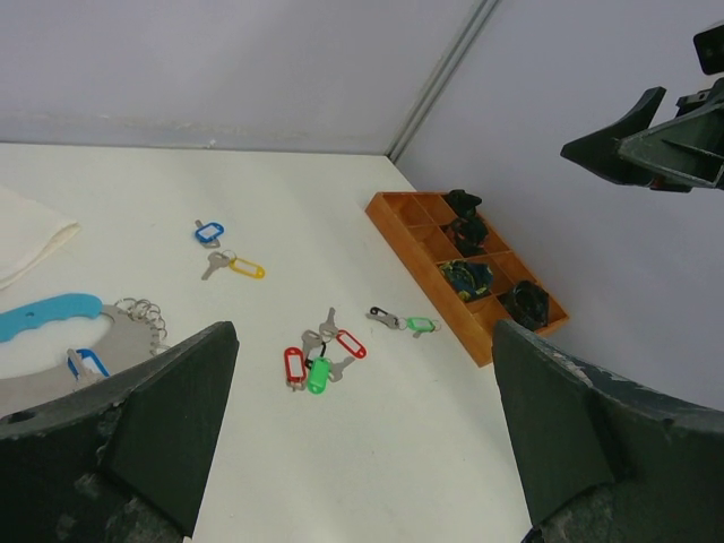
The z-distance from the camera to the spot at pixel (x=617, y=329) is 0.803 m.
The spot at pixel (x=559, y=145) is at a depth of 0.818 m.
The range offset of the spot at pixel (x=566, y=273) beyond the spot at pixel (x=654, y=95) is 0.408 m.
